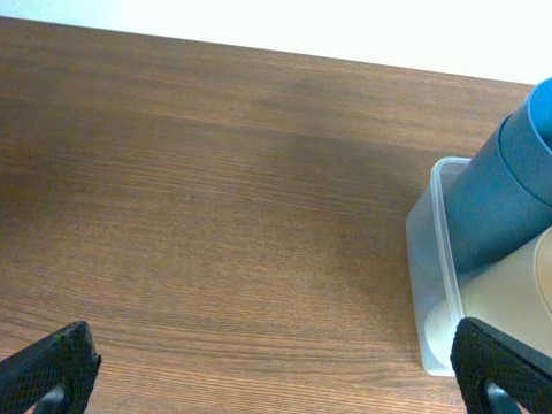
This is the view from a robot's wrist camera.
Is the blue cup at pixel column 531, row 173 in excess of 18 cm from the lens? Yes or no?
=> yes
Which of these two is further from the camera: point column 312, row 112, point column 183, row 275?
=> Of point column 312, row 112 and point column 183, row 275, the one farther from the camera is point column 312, row 112.
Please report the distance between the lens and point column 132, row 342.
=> In camera coordinates, point column 132, row 342 has a depth of 33.3 cm.
